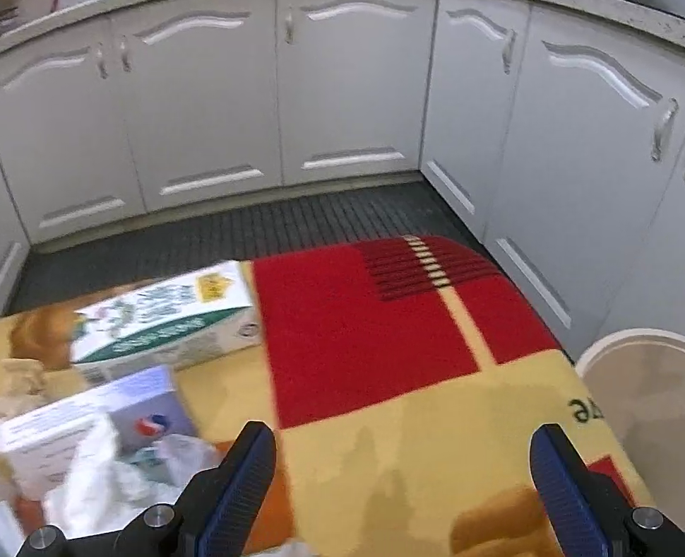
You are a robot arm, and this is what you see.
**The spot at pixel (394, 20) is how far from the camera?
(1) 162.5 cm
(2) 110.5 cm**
2

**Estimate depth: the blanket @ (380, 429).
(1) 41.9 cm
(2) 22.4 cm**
2

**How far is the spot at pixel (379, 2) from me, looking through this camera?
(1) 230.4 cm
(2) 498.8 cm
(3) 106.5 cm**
3

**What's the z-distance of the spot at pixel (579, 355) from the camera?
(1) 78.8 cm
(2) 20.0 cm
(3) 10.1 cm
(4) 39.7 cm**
1

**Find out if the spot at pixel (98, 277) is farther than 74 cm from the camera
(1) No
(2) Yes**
2

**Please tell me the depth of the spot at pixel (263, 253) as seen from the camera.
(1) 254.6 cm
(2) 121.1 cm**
2

